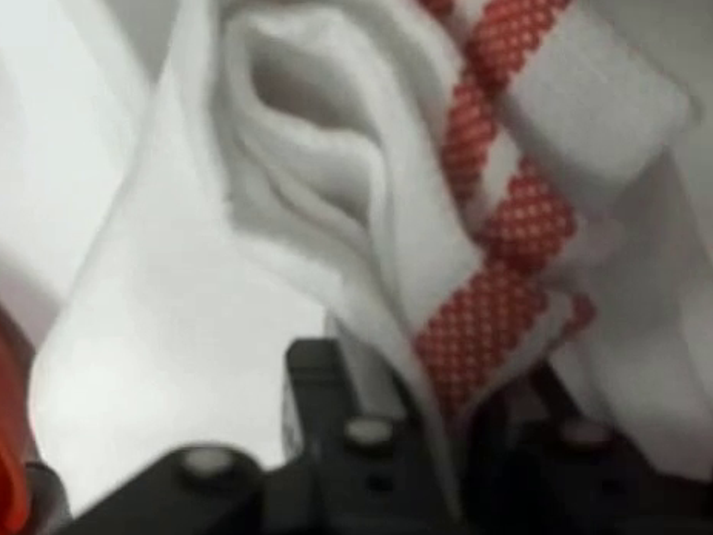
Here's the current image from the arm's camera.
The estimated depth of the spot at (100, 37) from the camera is 0.290 m.
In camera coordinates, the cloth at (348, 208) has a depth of 0.151 m.
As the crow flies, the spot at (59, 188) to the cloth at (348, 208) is 0.256 m.
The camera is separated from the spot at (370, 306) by 0.143 m.
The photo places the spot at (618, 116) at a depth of 0.157 m.
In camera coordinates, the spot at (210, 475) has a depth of 0.118 m.
